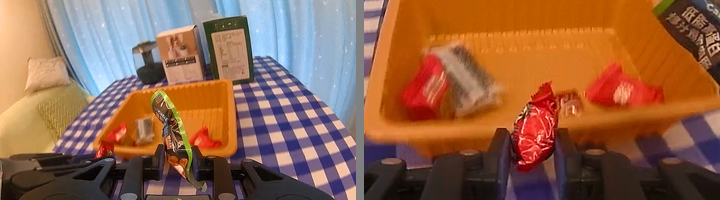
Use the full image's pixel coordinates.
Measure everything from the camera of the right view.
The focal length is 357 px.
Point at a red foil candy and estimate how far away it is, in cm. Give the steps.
Position in the image: (536, 135)
Edges: (513, 123), (556, 130)
Size in pixels = √((556 − 513)² + (130 − 123)²) = 44 px
Physical size ≈ 1.9 cm
Distance from the camera = focal length × physical size / size in pixels = 357 × 1.9 / 44 = 15.4 cm
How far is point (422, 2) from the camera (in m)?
0.362
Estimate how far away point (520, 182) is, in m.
0.251
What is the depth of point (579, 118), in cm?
22.8
